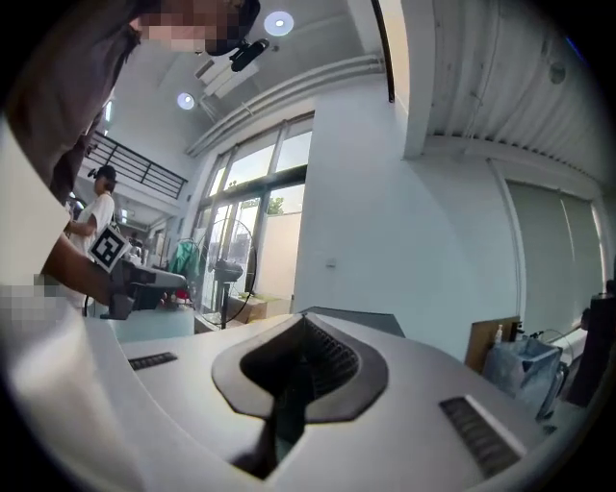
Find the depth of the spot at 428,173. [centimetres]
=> 120.6 cm
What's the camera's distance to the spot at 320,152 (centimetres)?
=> 182.9 cm
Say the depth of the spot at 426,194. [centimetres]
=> 118.6 cm
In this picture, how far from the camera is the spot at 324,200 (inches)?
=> 64.3 in
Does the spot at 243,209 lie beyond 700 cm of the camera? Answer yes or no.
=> No
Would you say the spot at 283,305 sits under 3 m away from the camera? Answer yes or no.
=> Yes
